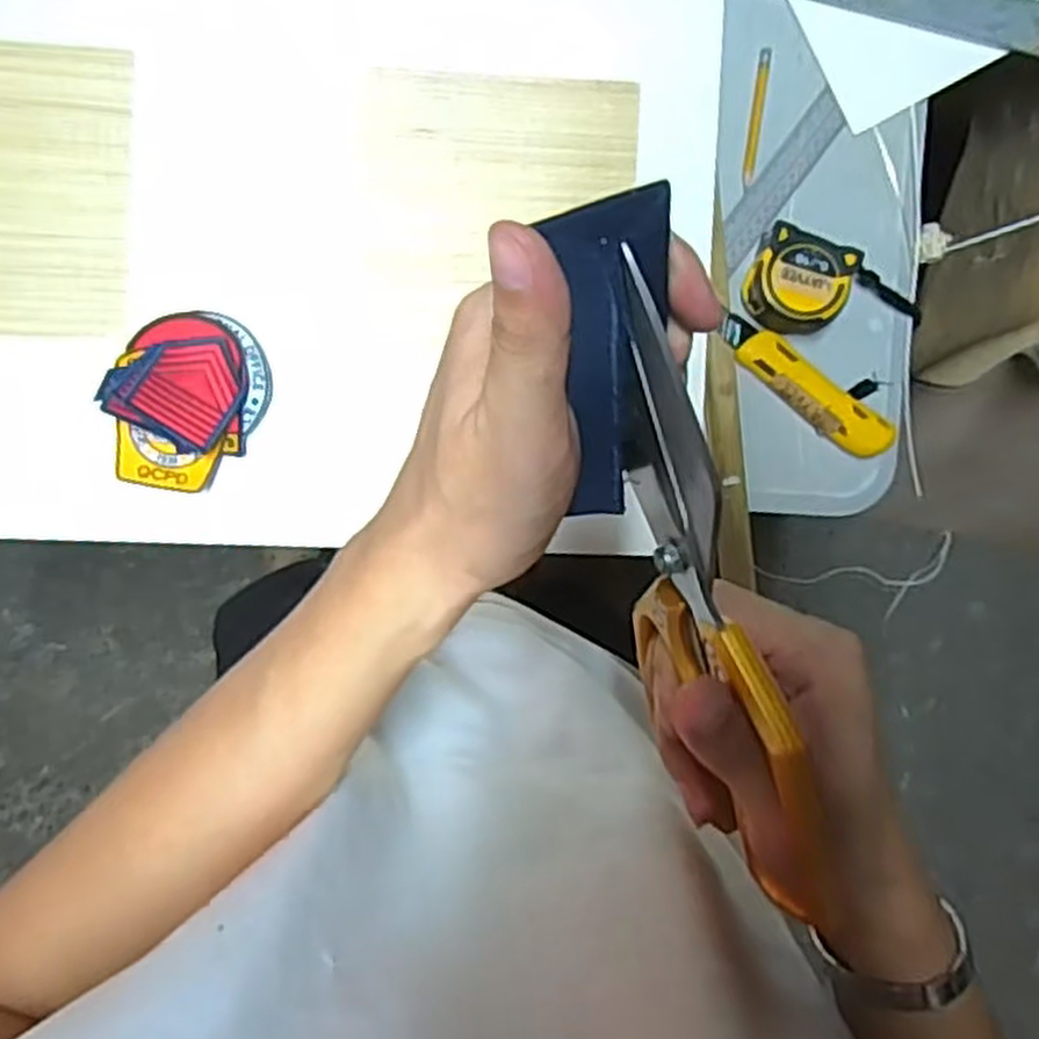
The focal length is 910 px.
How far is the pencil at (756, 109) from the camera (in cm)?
65.1
